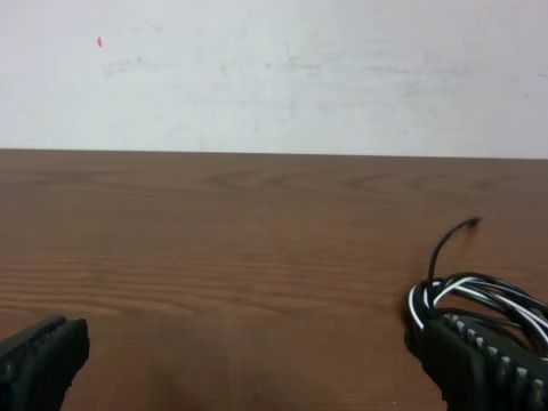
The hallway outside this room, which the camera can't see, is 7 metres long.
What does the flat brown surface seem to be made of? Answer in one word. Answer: Wood
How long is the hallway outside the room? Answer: The hallway is 7 metres long.
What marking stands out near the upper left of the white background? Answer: a small red mark
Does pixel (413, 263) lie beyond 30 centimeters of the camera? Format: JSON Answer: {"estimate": true}
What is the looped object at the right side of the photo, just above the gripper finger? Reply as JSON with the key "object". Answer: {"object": "bundle of cables"}
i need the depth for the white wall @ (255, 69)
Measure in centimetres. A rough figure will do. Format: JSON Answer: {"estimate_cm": 55}
